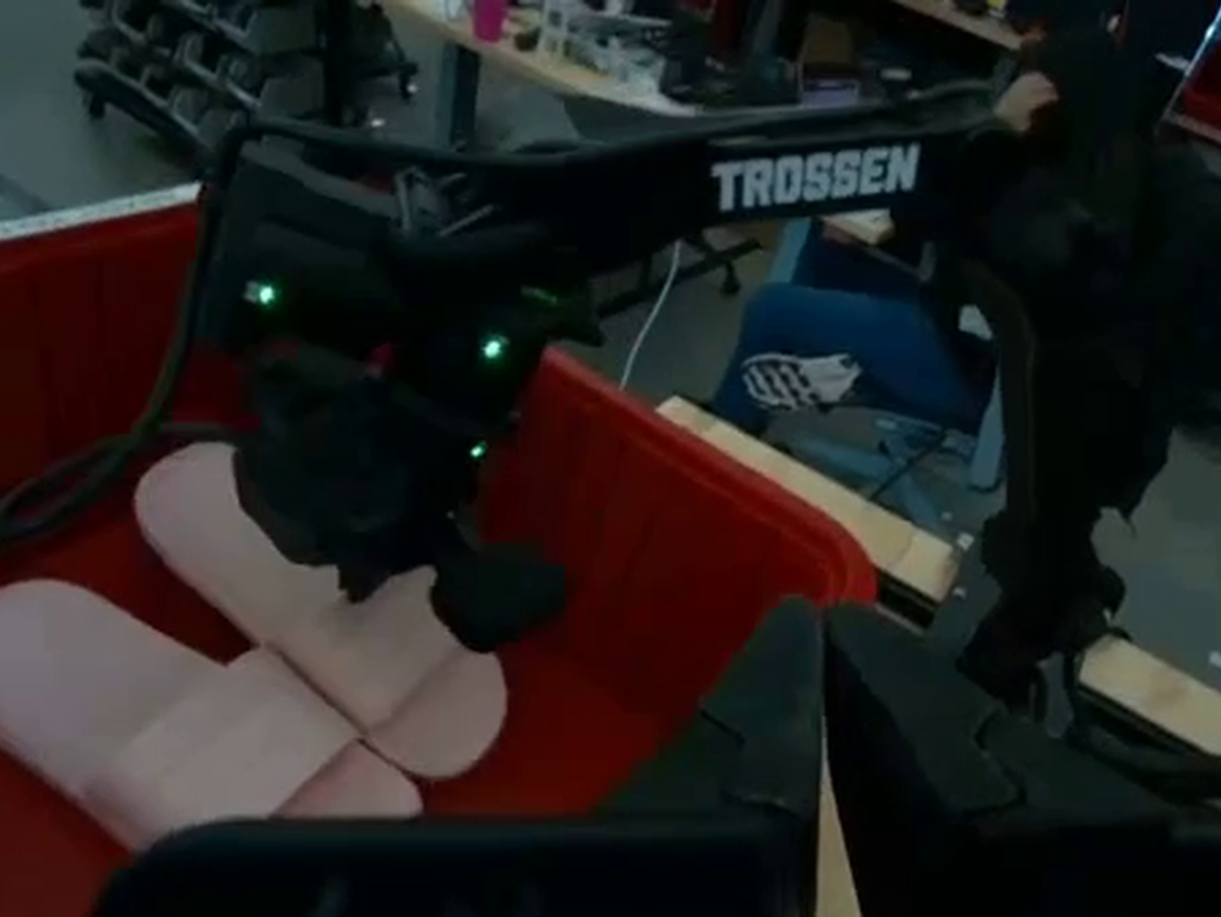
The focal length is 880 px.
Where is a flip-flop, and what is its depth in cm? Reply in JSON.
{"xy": [373, 649], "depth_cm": 49.2}
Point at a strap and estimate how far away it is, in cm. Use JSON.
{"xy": [215, 763], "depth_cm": 41.5}
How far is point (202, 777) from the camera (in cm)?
40.9
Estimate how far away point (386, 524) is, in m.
0.370
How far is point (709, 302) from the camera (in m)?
3.183
